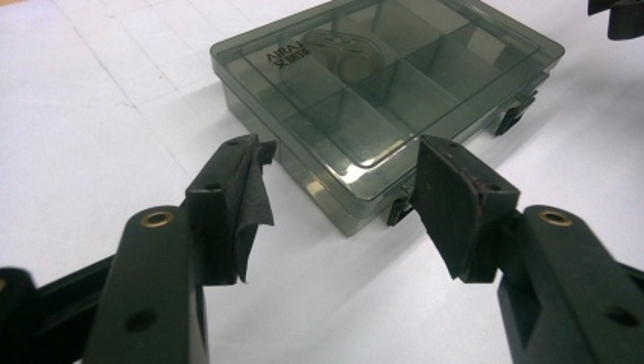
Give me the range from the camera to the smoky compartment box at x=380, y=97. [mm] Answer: 193
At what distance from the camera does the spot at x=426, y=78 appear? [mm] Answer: 204
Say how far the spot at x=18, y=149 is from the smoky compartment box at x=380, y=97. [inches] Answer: 8.5
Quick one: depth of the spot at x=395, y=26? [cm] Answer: 23.8
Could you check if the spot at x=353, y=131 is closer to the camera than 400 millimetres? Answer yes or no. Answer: Yes.
